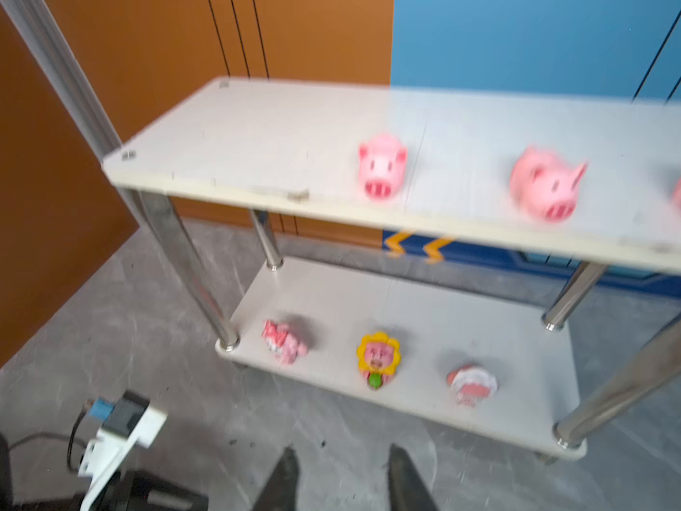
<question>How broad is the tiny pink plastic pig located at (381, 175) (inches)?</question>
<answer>About 1.2 in across.</answer>
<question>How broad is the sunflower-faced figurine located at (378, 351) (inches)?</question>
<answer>About 2.1 in across.</answer>
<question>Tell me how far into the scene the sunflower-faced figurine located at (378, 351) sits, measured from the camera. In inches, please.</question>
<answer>About 16.1 in.</answer>
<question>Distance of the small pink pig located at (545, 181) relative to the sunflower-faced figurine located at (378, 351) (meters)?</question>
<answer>Looks like 0.272 m.</answer>
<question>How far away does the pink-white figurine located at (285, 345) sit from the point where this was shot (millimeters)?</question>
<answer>Depth: 422 mm.</answer>
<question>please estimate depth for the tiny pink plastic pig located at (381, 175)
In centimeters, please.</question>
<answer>It's about 20.8 cm away.</answer>
